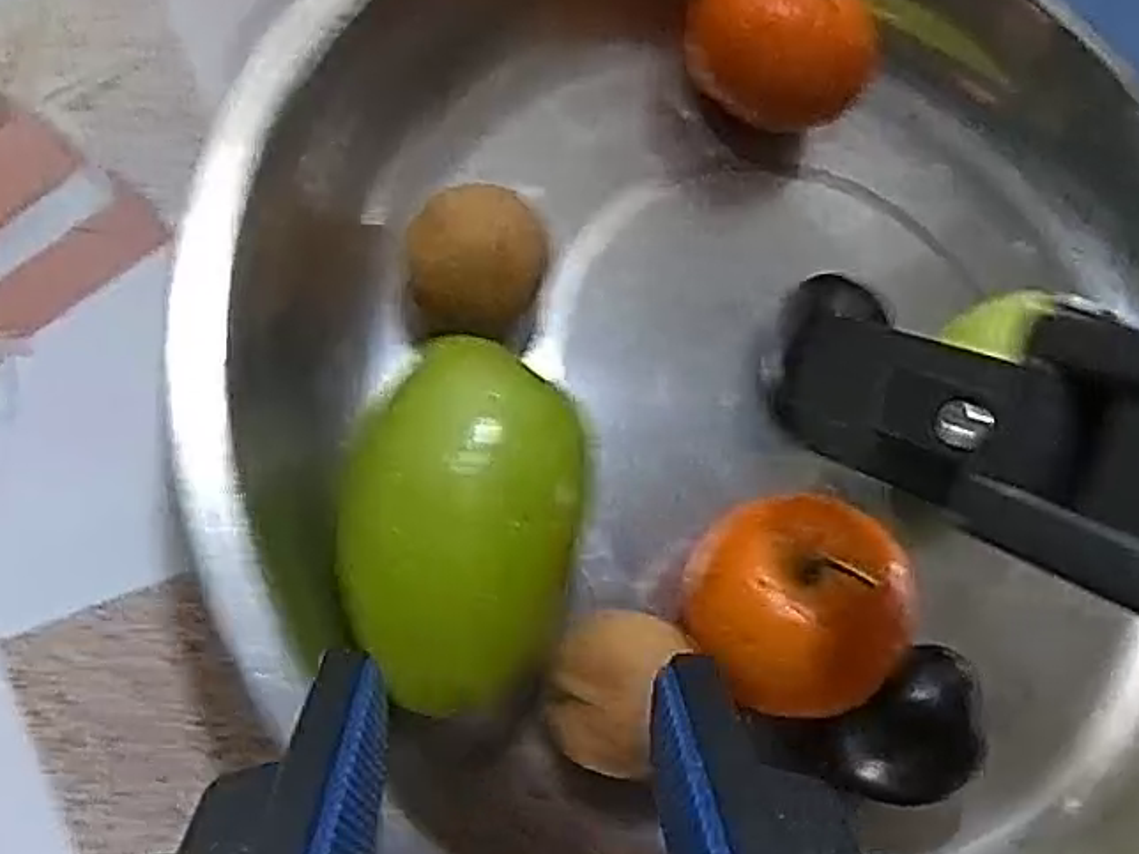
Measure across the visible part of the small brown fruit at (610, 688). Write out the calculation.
Actual span ~ 2.5 cm
Opposite edges: (583, 766), (638, 612)
Span in pixels = sqrt((638 - 583)**2 + (766 - 612)**2) = 164 px
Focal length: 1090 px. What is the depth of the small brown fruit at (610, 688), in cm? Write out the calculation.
Depth = focal length * actual span / span in pixels = 1090 * 2.5 / 164 = 16.6 cm
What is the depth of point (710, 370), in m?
0.206
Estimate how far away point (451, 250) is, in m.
0.178
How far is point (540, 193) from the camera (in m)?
0.208
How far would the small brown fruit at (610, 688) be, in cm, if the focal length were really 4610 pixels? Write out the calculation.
Depth = focal length * actual span / span in pixels = 4610 * 2.5 / 164 = 70.3 cm
